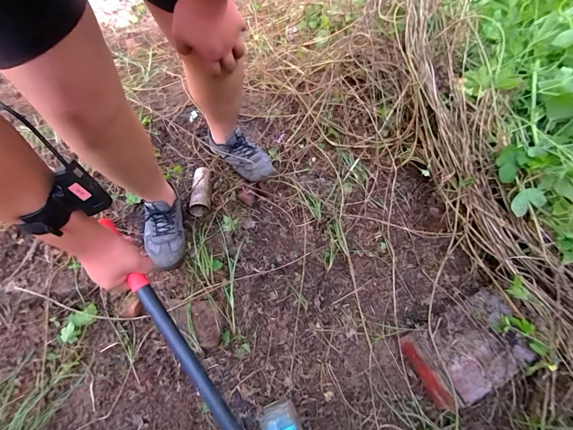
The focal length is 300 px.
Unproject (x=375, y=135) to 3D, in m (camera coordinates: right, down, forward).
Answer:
(0.272, -0.243, 0.915)

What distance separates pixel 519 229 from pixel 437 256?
19.8 cm

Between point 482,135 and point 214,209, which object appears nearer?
point 482,135

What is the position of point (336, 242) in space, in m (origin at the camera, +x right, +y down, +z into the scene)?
(0.137, 0.075, 0.820)

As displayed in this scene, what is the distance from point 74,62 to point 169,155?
0.56 meters

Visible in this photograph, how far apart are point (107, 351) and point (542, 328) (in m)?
0.94

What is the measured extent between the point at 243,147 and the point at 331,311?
0.53 meters

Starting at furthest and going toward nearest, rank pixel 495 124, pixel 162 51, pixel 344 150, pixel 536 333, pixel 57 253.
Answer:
pixel 162 51
pixel 344 150
pixel 57 253
pixel 495 124
pixel 536 333

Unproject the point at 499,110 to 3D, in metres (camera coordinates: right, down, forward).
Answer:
(0.469, -0.230, 0.659)

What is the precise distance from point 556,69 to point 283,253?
79.3 centimetres

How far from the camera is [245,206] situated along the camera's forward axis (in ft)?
2.89

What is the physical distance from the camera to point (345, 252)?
801 mm

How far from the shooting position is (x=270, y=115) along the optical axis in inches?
40.66

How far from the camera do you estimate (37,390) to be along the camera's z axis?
65.5cm

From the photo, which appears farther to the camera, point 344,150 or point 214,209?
point 344,150

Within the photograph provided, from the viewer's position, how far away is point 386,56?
878mm

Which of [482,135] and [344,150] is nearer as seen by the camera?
[482,135]

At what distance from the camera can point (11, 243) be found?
79.9 cm

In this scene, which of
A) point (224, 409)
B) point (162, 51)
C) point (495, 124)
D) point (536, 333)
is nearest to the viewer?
point (224, 409)

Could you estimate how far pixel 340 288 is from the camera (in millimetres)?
779

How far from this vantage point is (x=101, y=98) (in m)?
0.45

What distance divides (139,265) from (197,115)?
69.8cm

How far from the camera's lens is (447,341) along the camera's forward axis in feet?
2.09
